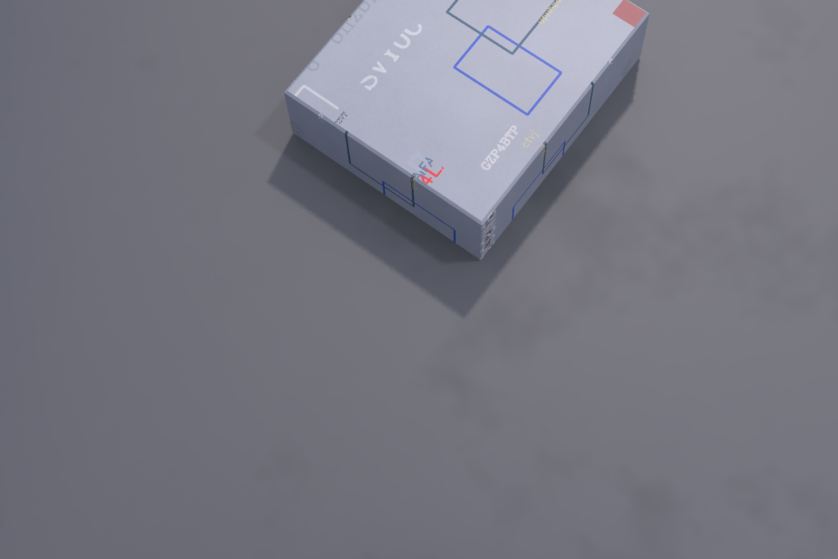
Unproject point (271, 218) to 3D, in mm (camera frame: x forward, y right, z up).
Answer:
(496, -45, 19)

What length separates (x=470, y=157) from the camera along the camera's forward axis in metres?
0.471

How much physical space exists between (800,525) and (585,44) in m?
0.153

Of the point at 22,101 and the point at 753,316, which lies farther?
the point at 22,101

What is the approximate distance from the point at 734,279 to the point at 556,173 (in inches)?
2.47

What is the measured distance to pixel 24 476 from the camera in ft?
1.536

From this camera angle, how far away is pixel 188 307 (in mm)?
486

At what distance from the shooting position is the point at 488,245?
486 mm

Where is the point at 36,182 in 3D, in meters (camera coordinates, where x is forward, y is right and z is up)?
(0.502, -0.118, 0.030)

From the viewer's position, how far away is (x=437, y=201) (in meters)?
0.471

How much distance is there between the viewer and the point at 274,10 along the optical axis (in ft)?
1.712

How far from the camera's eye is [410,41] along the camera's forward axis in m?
0.485

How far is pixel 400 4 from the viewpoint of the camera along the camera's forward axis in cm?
48.9

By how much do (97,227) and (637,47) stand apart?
175mm

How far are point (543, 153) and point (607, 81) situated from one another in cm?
3.5

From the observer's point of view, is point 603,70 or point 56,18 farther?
point 56,18

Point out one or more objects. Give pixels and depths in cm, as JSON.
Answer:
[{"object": "box", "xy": [463, 100], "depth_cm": 47.7}]
